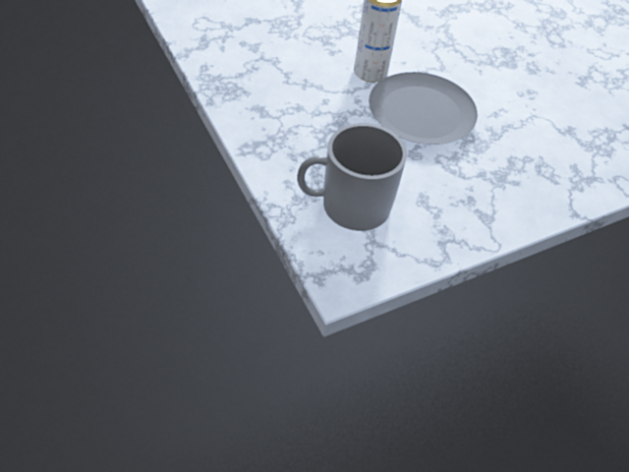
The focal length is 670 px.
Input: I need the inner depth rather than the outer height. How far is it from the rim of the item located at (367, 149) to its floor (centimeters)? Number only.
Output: 9.2
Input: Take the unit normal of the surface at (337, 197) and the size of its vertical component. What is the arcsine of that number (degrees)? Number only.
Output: 2
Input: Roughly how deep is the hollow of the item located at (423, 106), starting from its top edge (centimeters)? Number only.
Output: 1.0
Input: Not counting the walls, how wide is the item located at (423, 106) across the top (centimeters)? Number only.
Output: 15.4
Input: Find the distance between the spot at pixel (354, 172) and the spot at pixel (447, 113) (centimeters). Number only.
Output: 20.1
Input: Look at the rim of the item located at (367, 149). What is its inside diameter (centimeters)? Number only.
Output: 8.2
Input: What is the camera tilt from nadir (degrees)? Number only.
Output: 39
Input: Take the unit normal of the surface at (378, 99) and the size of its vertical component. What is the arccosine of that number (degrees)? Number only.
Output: 20
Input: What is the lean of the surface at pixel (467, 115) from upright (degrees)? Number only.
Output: 69
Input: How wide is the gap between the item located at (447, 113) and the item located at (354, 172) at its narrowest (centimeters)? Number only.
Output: 8.6
